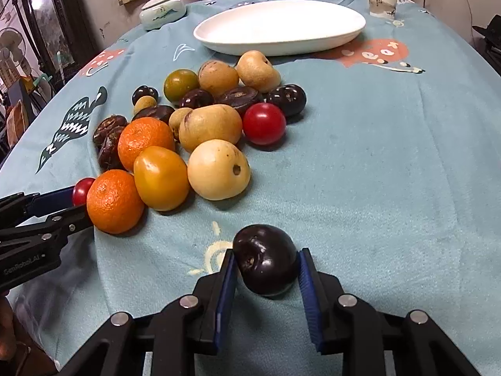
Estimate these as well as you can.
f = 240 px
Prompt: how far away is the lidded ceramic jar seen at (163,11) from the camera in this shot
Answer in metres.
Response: roughly 0.452 metres

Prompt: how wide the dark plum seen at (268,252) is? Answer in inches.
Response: roughly 1.1 inches

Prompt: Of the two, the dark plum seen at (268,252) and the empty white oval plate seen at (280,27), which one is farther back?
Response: the empty white oval plate

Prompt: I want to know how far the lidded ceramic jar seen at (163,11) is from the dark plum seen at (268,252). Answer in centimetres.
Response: roughly 67.6 centimetres

